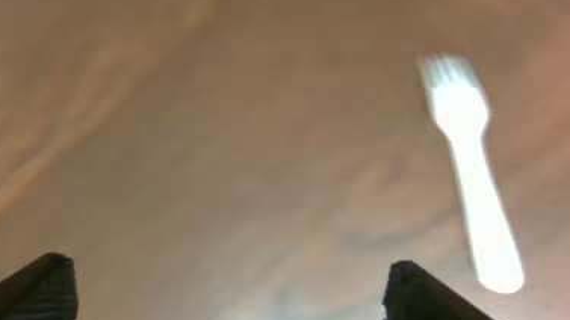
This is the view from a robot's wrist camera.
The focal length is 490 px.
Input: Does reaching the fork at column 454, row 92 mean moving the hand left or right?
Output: right
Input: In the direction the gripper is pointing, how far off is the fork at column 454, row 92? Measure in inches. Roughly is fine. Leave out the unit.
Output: 9
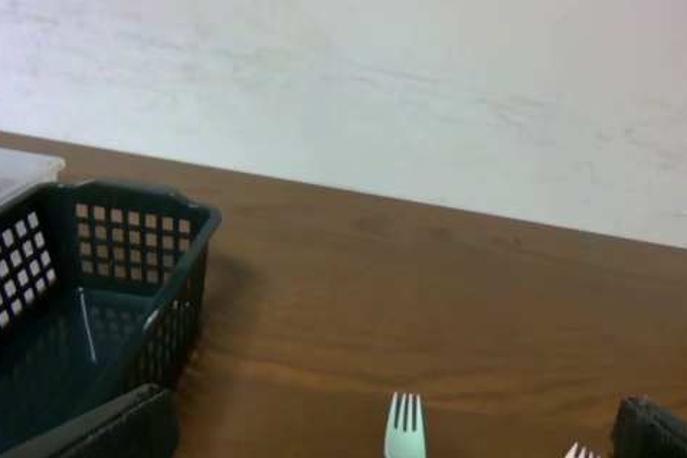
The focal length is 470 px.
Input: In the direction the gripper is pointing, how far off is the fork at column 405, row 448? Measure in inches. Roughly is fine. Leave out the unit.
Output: 6
